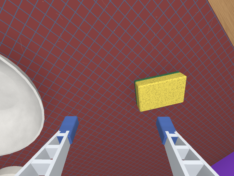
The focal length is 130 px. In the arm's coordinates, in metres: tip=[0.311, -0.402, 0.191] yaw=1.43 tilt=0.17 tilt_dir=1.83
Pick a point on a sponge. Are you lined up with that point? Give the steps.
Sponge: at (160, 90)
Going straight down, the gripper lands at: (106, 69)
Gap right in the image ≈ 0.093 m
Gap up in the image ≈ -0.035 m
Image right, in the arm's axes = (cos(yaw), sin(yaw)) = (cos(1.43), sin(1.43)) = (0.140, 0.990)
Image up, in the arm's axes = (-sin(yaw), cos(yaw)) = (-0.990, 0.140)
Move = gap right × image right + gap up × image up = 0.093 × (0.140, 0.990) + (-0.035) × (-0.990, 0.140) = (0.048, 0.087) m
Goal = tip + move = (0.311, -0.402) + (0.048, 0.087) = (0.359, -0.315) m
Distance to move = √(0.048² + 0.087²) = 0.099 m
Lined up (within 0.02 m)? 0.099 ≥ 0.02, so no
